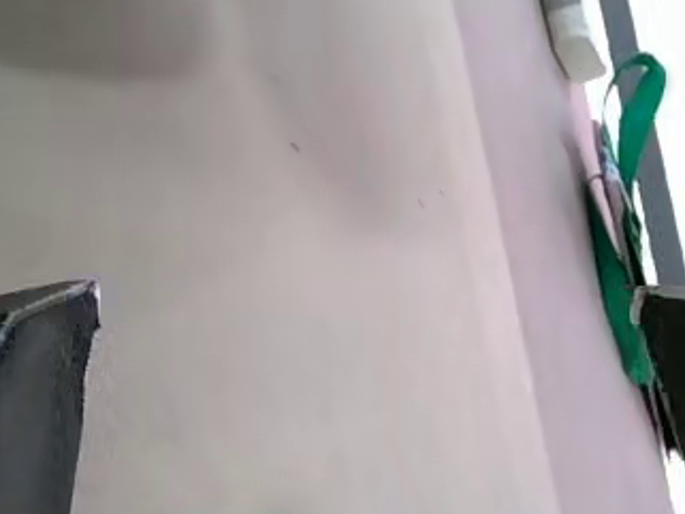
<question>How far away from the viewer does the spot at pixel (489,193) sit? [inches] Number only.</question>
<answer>14.0</answer>
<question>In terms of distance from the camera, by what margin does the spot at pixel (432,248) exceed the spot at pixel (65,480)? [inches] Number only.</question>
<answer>7.2</answer>
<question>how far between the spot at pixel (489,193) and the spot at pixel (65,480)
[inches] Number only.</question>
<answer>11.3</answer>
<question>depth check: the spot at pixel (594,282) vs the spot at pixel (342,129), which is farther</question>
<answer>spot at pixel (594,282)</answer>
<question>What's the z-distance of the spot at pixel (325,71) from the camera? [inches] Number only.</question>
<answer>8.7</answer>
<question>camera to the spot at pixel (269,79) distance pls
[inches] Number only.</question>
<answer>7.6</answer>
